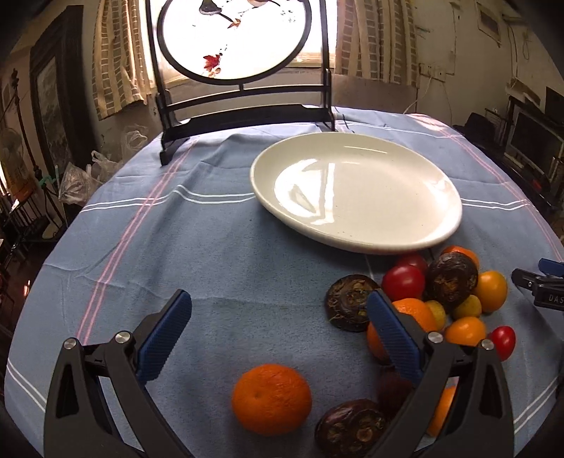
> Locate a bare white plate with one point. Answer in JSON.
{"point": [356, 197]}
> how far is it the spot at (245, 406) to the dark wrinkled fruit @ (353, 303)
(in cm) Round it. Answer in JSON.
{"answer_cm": 9}
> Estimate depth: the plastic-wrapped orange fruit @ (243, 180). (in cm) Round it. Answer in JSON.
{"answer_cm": null}
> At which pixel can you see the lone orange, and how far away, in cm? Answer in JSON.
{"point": [271, 398], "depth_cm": 8}
